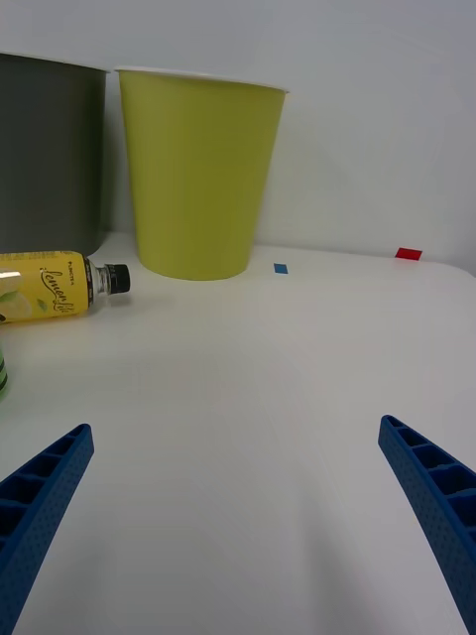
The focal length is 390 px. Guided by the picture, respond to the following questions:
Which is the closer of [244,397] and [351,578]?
[351,578]

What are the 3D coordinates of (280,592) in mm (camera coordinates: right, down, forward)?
(22, 137, 192)

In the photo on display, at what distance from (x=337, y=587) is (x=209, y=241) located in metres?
0.382

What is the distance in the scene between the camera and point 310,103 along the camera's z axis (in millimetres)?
567

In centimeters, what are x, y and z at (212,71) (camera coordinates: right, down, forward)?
(-3.4, -34.7, 54.3)

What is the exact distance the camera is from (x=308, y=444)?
28.1 cm

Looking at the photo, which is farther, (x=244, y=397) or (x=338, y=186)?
(x=338, y=186)

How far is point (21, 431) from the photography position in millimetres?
262

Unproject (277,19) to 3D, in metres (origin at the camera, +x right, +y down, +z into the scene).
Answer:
(0.054, -0.398, 0.512)

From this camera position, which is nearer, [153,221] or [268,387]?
[268,387]

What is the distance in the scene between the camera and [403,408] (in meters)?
0.330

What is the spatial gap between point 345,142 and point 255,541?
573mm

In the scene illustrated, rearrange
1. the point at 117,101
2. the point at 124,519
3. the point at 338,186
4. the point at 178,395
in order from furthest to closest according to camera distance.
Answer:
1. the point at 338,186
2. the point at 117,101
3. the point at 178,395
4. the point at 124,519

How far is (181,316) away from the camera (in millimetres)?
428

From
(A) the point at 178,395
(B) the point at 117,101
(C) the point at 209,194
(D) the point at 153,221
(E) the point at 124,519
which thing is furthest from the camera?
(B) the point at 117,101

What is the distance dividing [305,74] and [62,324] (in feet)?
1.551

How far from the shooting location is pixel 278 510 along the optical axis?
0.761 ft

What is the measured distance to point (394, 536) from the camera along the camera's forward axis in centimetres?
22.6

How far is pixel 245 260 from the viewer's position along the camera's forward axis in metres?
0.552

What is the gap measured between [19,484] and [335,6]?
63.6 cm

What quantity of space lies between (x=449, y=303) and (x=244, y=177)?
0.338 metres

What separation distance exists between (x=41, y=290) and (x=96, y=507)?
8.44 inches

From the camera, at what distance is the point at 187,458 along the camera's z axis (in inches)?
10.18
